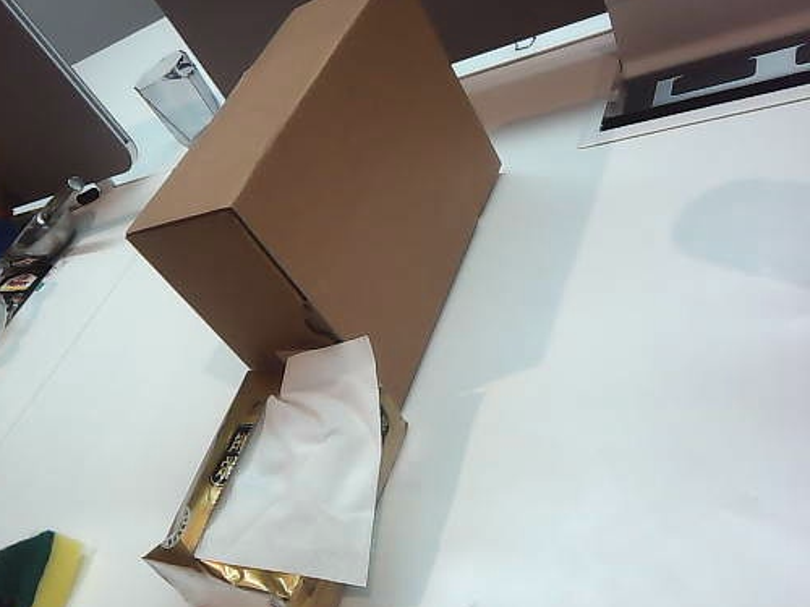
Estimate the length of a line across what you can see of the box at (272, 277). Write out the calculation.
True span: about 19.5 cm
Opposite edges: (132, 227), (429, 333)
Span in pixels = sqrt((429 - 132)^2 + (333 - 227)^2) = 315 px
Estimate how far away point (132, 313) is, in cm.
74.9
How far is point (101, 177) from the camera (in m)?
1.020
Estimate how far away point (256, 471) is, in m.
0.391
